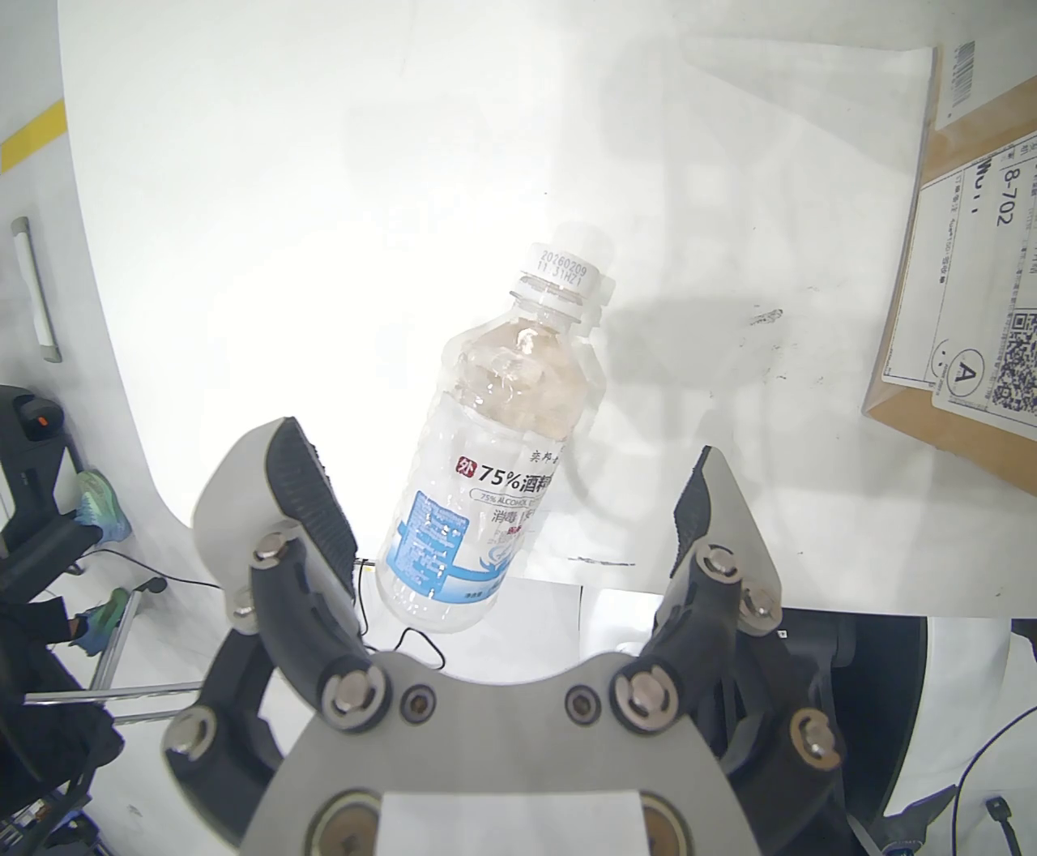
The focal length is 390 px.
**When sorting by increasing size, is it an error if the bottle at x=509, y=402 comes earlier than the white cap at x=570, y=280?**
yes

**Should a claim that the bottle at x=509, y=402 takes up more space than the white cap at x=570, y=280 be corrected?**
no

